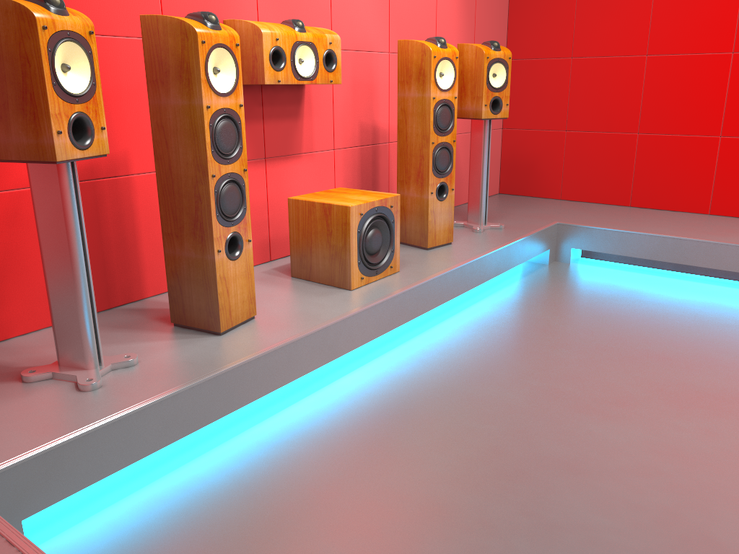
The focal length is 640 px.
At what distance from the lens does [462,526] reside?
63.9 inches

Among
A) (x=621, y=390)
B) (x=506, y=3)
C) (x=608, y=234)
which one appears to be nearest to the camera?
(x=621, y=390)

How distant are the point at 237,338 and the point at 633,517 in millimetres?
1318

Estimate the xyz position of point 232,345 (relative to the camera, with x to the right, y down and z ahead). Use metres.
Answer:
(-0.45, 0.23, 2.12)

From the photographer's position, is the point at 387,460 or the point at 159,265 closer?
the point at 387,460

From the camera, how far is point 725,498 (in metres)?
1.72

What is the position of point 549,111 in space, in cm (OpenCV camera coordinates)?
(131, -120, 465)

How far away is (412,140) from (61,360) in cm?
199

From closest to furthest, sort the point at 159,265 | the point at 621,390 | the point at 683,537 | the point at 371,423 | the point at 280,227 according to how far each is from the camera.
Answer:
the point at 683,537 → the point at 371,423 → the point at 621,390 → the point at 159,265 → the point at 280,227

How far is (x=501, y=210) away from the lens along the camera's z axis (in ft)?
14.4

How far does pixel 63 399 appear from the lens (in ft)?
5.78

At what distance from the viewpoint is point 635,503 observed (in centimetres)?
171

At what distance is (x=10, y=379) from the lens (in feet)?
6.19

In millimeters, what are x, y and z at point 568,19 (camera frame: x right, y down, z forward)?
(1375, -1779, 4426)

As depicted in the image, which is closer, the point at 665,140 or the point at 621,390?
the point at 621,390

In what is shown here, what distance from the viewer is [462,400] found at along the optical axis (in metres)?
2.27

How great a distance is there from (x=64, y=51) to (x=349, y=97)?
192cm

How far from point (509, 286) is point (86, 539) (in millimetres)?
2530

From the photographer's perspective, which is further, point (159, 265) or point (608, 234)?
point (608, 234)

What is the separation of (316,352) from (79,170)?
107 centimetres

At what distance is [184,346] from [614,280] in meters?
2.54

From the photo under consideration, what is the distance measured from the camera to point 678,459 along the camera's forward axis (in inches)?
75.0

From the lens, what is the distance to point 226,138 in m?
2.09
